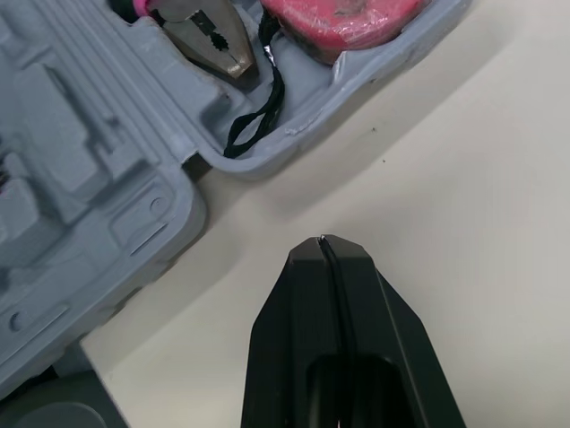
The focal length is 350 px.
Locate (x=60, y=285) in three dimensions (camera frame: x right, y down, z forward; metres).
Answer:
(-0.083, 0.027, 0.130)

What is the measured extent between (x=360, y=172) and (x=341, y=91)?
2.9cm

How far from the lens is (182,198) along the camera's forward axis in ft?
0.387

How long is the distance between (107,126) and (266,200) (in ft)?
0.228

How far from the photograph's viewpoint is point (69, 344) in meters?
0.122

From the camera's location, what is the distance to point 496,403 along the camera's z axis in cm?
10.4

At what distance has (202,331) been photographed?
126 millimetres

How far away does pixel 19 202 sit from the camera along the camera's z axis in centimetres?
13.6

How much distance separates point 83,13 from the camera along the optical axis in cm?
15.4

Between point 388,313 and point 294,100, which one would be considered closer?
point 388,313

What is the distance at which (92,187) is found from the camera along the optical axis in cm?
13.3

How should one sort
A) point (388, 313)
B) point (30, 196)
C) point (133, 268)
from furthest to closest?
1. point (30, 196)
2. point (133, 268)
3. point (388, 313)

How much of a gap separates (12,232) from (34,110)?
5.0 cm

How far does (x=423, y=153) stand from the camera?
12.7 cm

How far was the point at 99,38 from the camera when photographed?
148 mm

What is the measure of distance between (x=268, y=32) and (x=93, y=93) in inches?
2.92

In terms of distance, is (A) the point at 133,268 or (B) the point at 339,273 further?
(A) the point at 133,268

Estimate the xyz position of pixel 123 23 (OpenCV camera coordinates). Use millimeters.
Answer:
(-67, -79, 146)

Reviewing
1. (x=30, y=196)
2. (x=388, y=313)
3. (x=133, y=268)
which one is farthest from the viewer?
(x=30, y=196)

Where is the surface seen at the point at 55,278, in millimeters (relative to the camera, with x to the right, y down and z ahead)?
(-86, 24, 132)

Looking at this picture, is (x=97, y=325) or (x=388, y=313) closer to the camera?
(x=388, y=313)

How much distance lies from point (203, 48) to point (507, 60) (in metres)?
0.115
